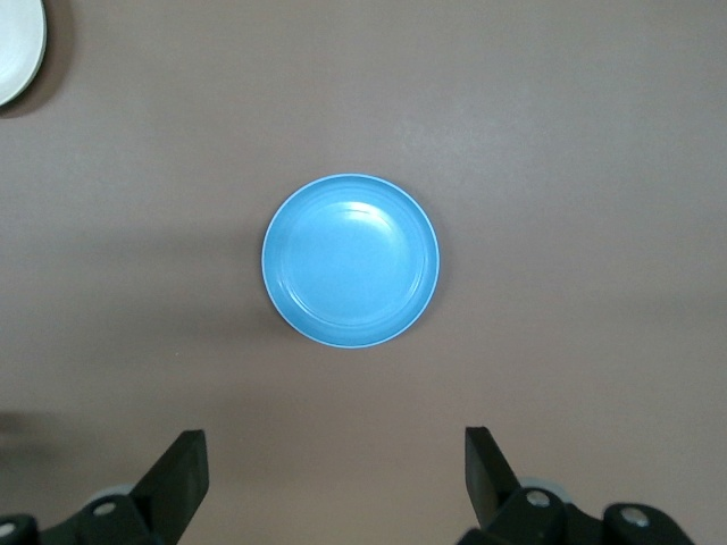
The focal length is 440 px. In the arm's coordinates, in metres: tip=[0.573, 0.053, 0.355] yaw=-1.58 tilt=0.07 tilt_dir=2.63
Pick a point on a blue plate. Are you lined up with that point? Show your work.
Blue plate: pixel (352, 250)
Where the gripper would land: (364, 271)
Error right in the image ~ -0.013 m
Error up in the image ~ 0.025 m
Image right, in the arm's axes = (cos(yaw), sin(yaw)) = (cos(-1.58), sin(-1.58)) = (-0.009, -1.000)
Image up, in the arm's axes = (-sin(yaw), cos(yaw)) = (1.000, -0.009)
Move = error right * image right + error up * image up = -0.013 * (-0.009, -1.000) + 0.025 * (1.000, -0.009) = (0.025, 0.013) m
Target = tip + move = (0.573, 0.053) + (0.025, 0.013) = (0.598, 0.066) m
Distance to move = sqrt(0.025**2 + 0.013**2) = 0.028 m
Lined up (within 0.02 m)? 0.028 >= 0.02, so no
